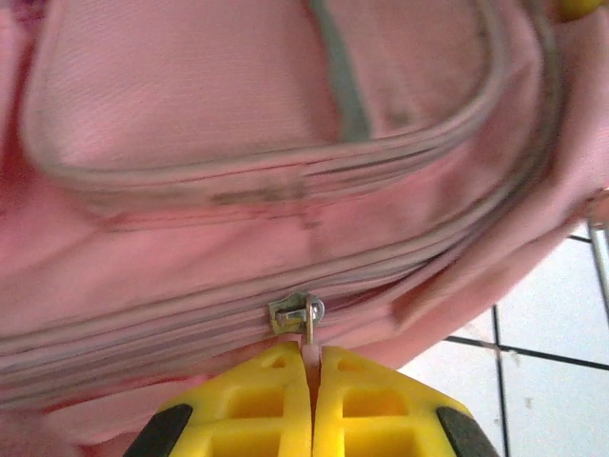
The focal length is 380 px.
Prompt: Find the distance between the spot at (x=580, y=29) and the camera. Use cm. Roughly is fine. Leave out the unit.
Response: 12

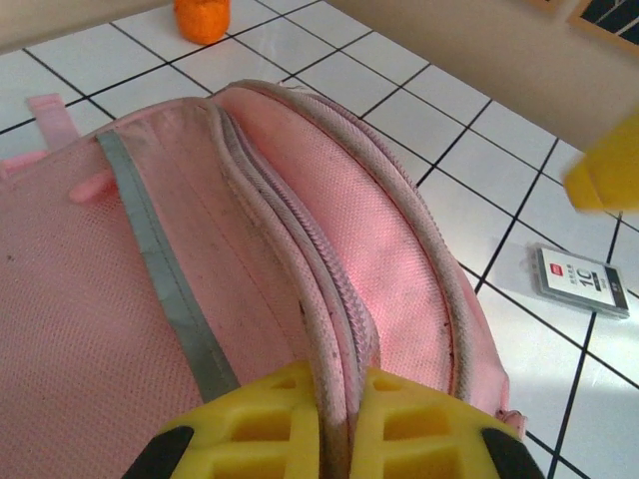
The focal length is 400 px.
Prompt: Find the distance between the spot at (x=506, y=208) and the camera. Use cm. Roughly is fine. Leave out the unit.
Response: 42

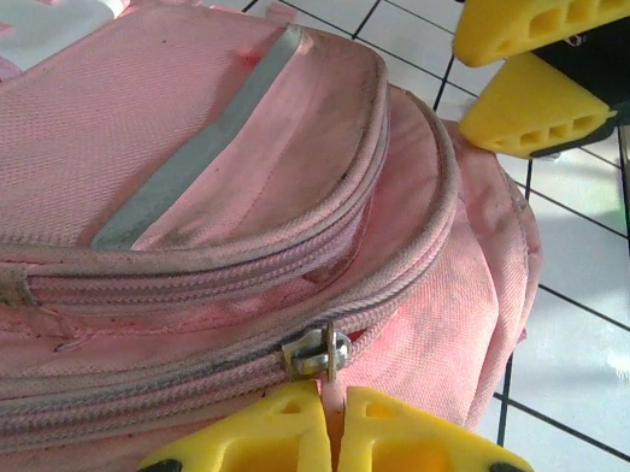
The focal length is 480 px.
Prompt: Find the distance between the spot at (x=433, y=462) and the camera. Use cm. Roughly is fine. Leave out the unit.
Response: 7

